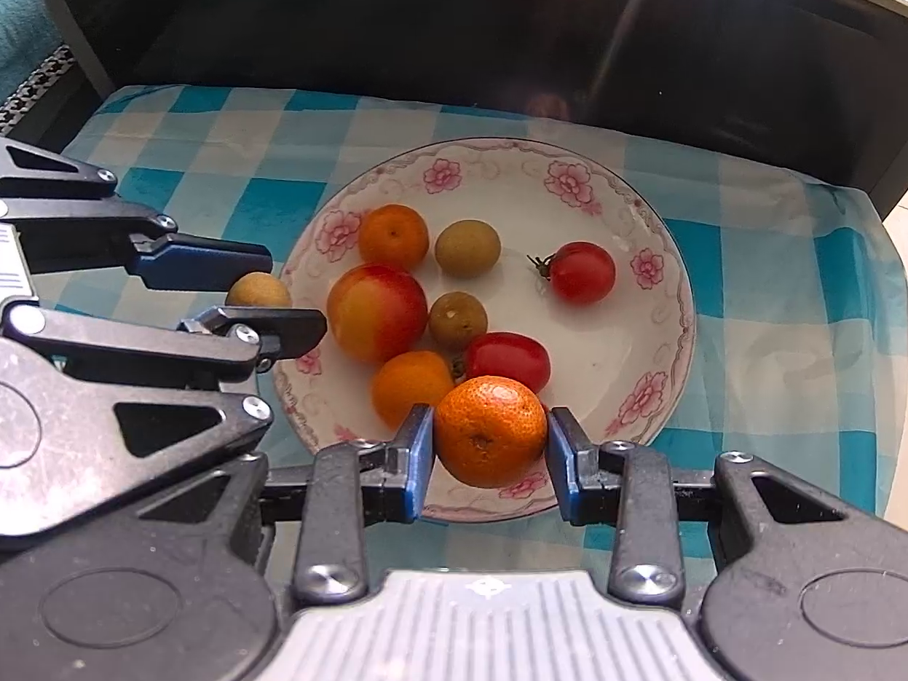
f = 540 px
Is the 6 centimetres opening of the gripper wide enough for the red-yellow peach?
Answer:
Yes.
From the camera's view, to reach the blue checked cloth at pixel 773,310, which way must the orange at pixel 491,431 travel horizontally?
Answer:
Right.
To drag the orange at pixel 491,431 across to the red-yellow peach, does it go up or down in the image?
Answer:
Up.
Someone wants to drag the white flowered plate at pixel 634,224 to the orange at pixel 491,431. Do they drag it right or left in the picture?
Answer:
Left.
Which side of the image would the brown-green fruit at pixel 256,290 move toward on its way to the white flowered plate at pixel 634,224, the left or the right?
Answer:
Right.
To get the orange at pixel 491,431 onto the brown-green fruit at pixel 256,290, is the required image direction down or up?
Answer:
Up.
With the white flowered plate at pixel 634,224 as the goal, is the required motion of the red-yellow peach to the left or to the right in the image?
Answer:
Right.
